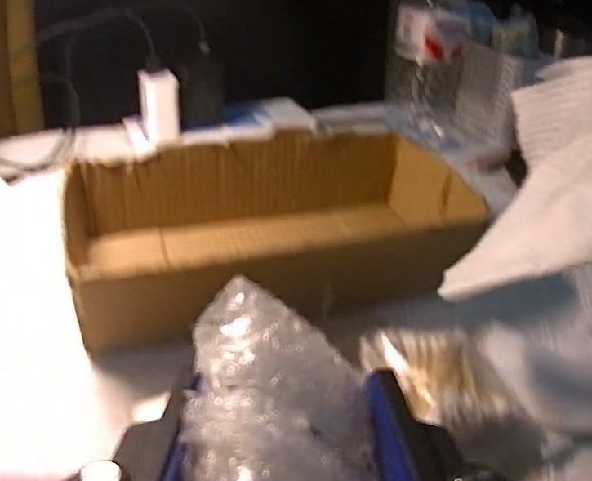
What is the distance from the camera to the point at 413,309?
1.078ft

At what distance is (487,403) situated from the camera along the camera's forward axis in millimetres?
230

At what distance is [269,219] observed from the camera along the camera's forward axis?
39.2cm

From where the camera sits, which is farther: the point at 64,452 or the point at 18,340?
the point at 18,340

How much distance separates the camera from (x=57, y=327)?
0.281 metres

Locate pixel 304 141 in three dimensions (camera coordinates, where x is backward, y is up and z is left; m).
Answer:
(-0.371, 0.074, -0.006)

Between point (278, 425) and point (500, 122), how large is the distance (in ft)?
1.794

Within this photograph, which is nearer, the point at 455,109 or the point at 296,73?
the point at 455,109

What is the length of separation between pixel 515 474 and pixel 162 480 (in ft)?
0.728

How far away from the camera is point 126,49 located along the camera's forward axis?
2.555 ft

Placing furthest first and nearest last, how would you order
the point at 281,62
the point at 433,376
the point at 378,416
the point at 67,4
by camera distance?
the point at 281,62
the point at 67,4
the point at 433,376
the point at 378,416

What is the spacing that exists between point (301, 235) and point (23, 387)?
0.226 metres

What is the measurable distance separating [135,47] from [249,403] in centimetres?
82.8

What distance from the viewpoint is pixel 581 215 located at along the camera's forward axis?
0.615 ft

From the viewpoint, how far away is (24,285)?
30.5 centimetres

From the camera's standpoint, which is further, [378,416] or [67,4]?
[67,4]

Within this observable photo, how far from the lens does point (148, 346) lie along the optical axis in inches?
10.85

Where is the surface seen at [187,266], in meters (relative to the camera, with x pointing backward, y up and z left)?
(-0.238, -0.012, 0.052)

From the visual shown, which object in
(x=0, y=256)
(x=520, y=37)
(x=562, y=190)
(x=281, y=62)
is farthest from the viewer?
(x=281, y=62)

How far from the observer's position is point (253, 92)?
0.979m

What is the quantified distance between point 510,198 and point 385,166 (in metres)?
0.153

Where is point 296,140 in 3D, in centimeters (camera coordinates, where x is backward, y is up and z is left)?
(-36.9, 7.4, 0.0)

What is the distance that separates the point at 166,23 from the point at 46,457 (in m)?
0.767
